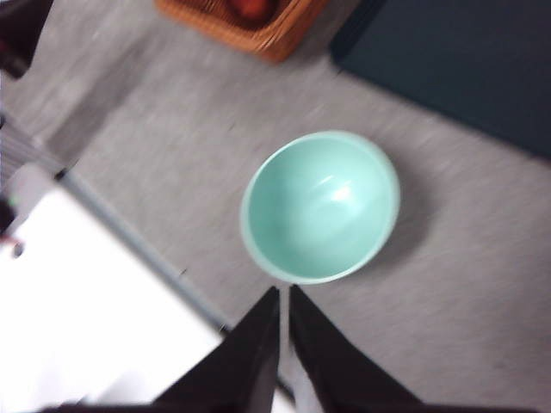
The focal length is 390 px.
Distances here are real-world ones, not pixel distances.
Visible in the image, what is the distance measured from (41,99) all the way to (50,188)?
0.15 metres

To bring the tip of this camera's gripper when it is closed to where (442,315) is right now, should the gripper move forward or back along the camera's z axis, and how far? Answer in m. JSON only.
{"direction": "forward", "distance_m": 0.167}

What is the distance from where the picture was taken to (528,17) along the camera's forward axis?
34.2 cm

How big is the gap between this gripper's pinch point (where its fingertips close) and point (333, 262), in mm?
191

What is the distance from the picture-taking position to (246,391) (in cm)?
7.0

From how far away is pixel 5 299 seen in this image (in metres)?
0.43

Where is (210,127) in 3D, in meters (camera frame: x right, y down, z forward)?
(-0.079, -0.085, 0.425)

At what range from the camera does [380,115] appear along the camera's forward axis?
36.3 cm

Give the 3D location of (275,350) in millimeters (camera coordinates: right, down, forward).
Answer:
(-2, 38, 102)

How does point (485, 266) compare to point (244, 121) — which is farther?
point (244, 121)

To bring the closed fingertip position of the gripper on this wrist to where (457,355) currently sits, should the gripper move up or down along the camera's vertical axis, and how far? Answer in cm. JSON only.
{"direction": "down", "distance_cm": 7.8}

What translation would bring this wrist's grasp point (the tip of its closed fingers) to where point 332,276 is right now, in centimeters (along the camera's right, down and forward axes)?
(3.4, 2.0, 14.6)

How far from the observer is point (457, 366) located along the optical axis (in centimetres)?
27.6

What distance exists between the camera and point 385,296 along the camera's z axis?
0.31m

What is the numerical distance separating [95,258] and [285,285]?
215mm

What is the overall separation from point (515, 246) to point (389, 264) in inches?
3.60

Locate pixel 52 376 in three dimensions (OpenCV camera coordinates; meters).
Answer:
(-0.224, 0.167, 0.380)

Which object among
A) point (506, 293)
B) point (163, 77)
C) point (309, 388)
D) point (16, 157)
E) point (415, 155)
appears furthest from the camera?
point (16, 157)

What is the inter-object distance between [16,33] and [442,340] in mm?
442

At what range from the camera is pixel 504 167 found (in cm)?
31.1

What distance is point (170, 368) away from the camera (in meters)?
0.34

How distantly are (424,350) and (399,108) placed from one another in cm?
20.9

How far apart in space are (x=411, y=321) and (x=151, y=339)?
23.0 centimetres

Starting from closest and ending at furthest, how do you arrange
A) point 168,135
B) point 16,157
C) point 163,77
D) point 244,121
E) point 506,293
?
point 506,293, point 244,121, point 168,135, point 163,77, point 16,157

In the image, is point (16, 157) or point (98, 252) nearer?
point (98, 252)

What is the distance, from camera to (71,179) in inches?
18.38
